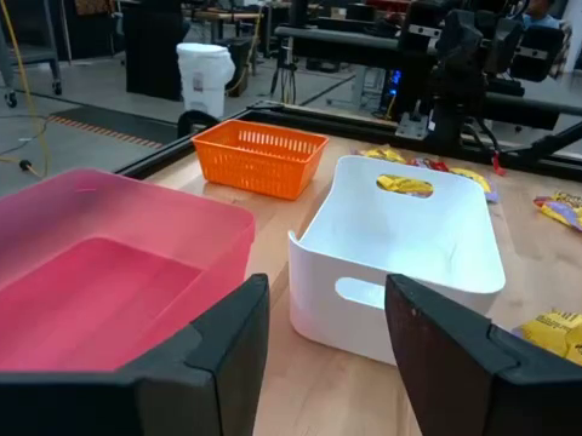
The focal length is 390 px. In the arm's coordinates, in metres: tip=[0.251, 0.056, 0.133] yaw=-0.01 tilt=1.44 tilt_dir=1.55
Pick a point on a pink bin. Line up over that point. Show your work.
Pink bin: at (56, 280)
Where the gripper would land: below the picture
Error right in the picture ≈ -0.194 m
Error up in the picture ≈ 0.173 m
Picture right, in the arm's axes = (cos(yaw), sin(yaw)) = (cos(-0.01), sin(-0.01)) = (1.000, -0.010)
Picture up, in the arm's axes = (-sin(yaw), cos(yaw)) = (0.010, 1.000)
Move = error right · picture right + error up · picture up = -0.194 · (1.000, -0.010) + 0.173 · (0.010, 1.000) = (-0.192, 0.175) m
New position = tip + move = (0.251, 0.056) + (-0.192, 0.175) = (0.059, 0.231) m
Length of the move = √((-0.192)² + 0.175²) = 0.260 m
Lined up to begin with (within 0.02 m)? 0.260 ≥ 0.02, so no
